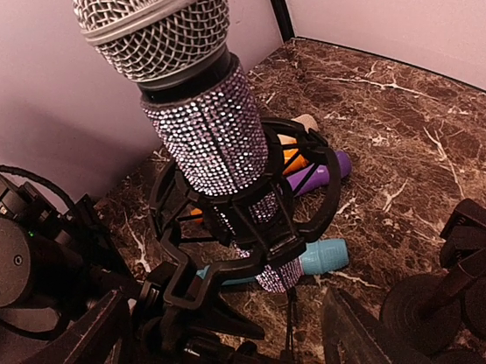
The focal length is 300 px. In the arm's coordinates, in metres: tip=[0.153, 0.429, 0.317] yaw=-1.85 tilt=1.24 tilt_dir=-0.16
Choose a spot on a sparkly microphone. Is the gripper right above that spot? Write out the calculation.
Sparkly microphone: pixel (194, 119)
Spot straight below the gripper: (308, 361)
Offset right in the picture: about 0.002 m
Offset up in the picture: about 0.050 m
Picture right, in the arm's axes = (cos(yaw), sin(yaw)) = (cos(-1.85), sin(-1.85)) = (-0.276, -0.961)
Picture up, in the arm's axes = (-sin(yaw), cos(yaw)) = (0.961, -0.276)
Move = offset right * picture right + offset up * picture up = 0.002 * (-0.276, -0.961) + 0.050 * (0.961, -0.276) = (0.047, -0.016) m
New position = tip + move = (0.153, 0.429) + (0.047, -0.016) = (0.200, 0.413) m
Length of the move = sqrt(0.047^2 + (-0.016)^2) = 0.050 m
Lined up (within 0.02 m)? 0.050 >= 0.02, so no
